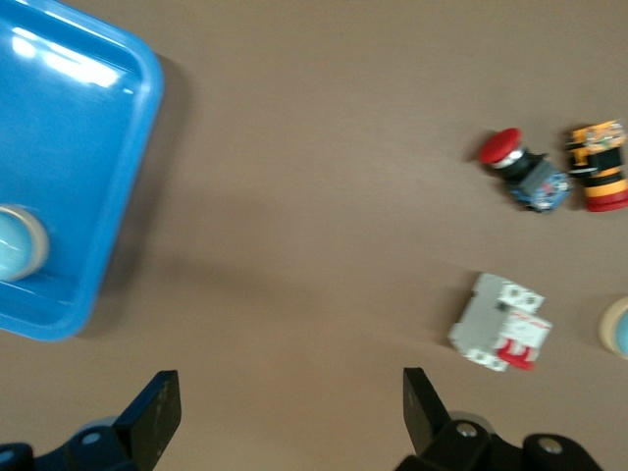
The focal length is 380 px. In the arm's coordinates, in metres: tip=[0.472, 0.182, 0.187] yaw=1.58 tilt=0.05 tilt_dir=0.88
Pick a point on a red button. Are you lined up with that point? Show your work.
Red button: at (504, 141)
Where the gripper would land: (293, 269)
Gap right in the image ≈ 0.182 m
Gap up in the image ≈ 0.113 m
Image right, in the arm's axes = (cos(yaw), sin(yaw)) = (cos(1.58), sin(1.58)) = (-0.009, 1.000)
Image up, in the arm's axes = (-sin(yaw), cos(yaw)) = (-1.000, -0.009)
Move = gap right * image right + gap up * image up = 0.182 * (-0.009, 1.000) + 0.113 * (-1.000, -0.009) = (-0.115, 0.181) m
Target = tip + move = (0.472, 0.182) + (-0.115, 0.181) = (0.357, 0.363) m
Length of the move = sqrt((-0.115)^2 + 0.181^2) = 0.214 m
Lined up (within 0.02 m)? 0.214 >= 0.02, so no
